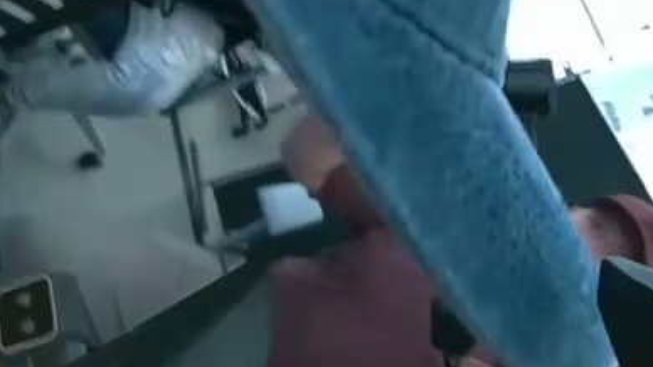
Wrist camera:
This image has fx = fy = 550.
Along the depth axis, point column 106, row 148 lies beyond point column 389, row 281 by 1.2 m.
